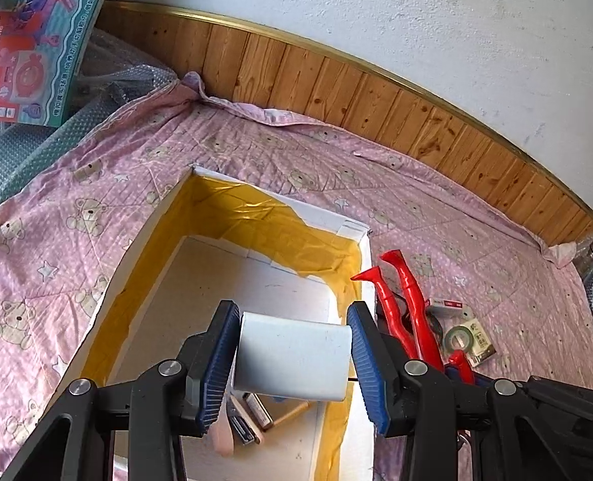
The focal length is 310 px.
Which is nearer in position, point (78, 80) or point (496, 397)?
point (496, 397)

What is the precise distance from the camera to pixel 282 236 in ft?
1.284

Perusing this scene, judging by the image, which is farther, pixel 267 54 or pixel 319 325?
pixel 267 54

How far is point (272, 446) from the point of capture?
26.6cm

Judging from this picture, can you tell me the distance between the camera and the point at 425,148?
70.2 centimetres

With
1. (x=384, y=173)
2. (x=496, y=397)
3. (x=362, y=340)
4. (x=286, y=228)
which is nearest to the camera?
(x=496, y=397)

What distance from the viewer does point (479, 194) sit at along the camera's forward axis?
75.4 centimetres

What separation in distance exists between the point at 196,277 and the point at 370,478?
0.986 ft

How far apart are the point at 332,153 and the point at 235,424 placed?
1.942 feet

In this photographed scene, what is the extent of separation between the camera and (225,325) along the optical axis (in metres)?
0.102

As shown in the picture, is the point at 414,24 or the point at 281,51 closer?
the point at 414,24

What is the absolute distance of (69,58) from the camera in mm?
410

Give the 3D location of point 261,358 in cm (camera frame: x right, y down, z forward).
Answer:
(-1.3, 4.2, 10.6)

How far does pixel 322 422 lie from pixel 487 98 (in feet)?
2.444

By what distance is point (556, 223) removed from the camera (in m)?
0.750

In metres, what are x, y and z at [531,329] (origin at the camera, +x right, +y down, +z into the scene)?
(0.515, 0.201, 0.518)

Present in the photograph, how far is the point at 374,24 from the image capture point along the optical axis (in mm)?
534

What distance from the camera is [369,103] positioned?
656 mm

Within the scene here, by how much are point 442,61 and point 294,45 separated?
13.23 inches

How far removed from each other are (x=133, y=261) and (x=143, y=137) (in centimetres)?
37.4

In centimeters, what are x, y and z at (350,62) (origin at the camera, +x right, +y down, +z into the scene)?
(12.0, -39.0, 59.9)

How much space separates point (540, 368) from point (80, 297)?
789 mm

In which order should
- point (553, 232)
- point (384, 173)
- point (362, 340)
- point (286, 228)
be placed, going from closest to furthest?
1. point (362, 340)
2. point (286, 228)
3. point (384, 173)
4. point (553, 232)
